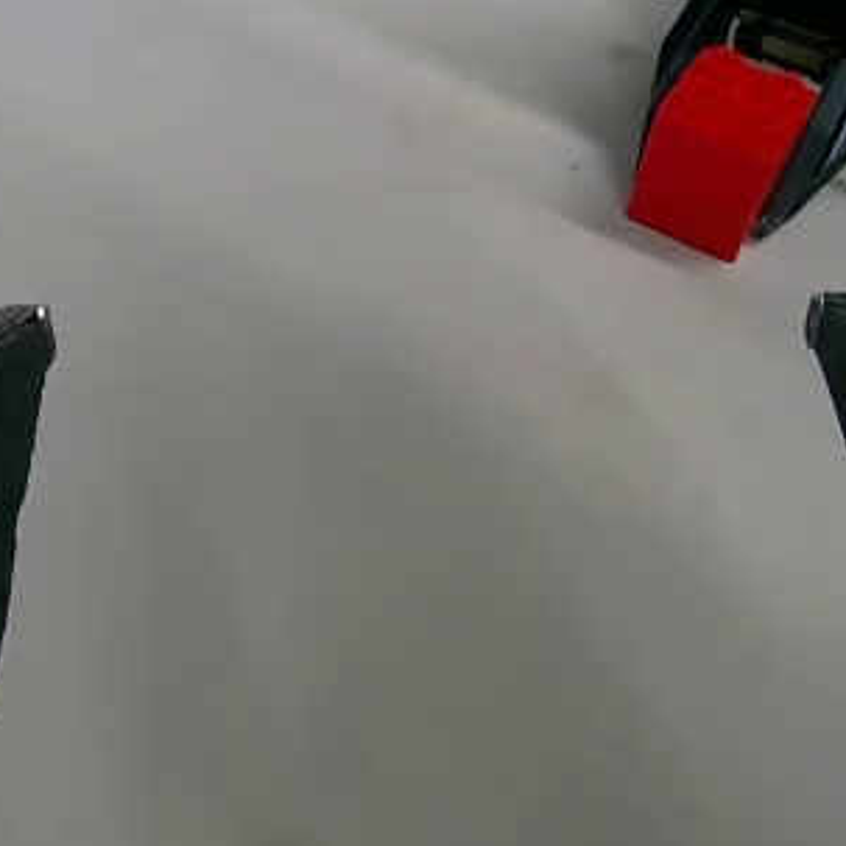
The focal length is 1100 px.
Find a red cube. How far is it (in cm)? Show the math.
Position in the image: (727, 149)
Edge pixels: (676, 238), (757, 63)
Apparent span = √((757 - 676)² + (238 - 63)²) = 193 px
Real span ≈ 4.7 cm
Depth = focal length · real span / apparent span = 1100 · 4.7 / 193 = 26.8 cm
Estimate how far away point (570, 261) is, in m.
0.273
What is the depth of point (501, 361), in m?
0.243
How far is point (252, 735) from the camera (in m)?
0.174
